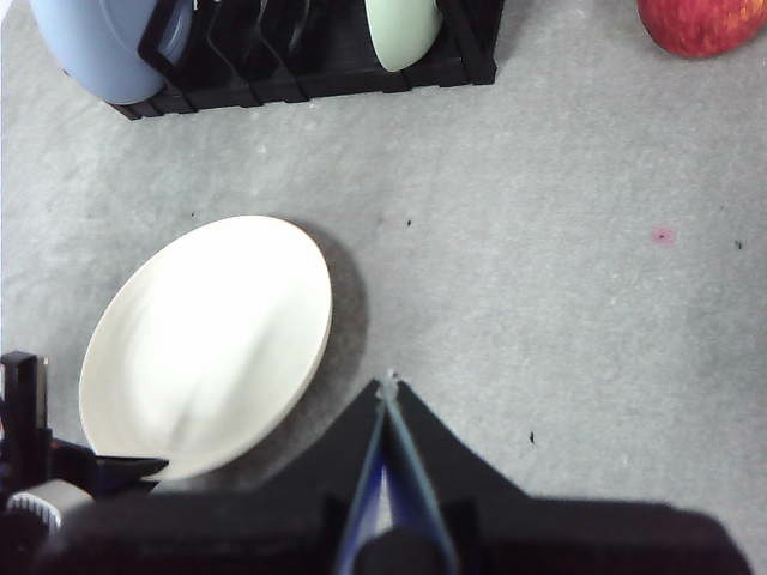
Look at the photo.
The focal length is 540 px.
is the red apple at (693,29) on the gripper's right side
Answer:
yep
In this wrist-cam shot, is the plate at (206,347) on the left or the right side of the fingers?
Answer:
left
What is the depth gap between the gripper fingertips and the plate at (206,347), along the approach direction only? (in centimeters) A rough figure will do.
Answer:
around 27 centimeters
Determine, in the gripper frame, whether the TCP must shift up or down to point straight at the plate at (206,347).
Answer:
down
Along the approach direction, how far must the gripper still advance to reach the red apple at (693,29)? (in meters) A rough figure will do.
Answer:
around 0.22 meters
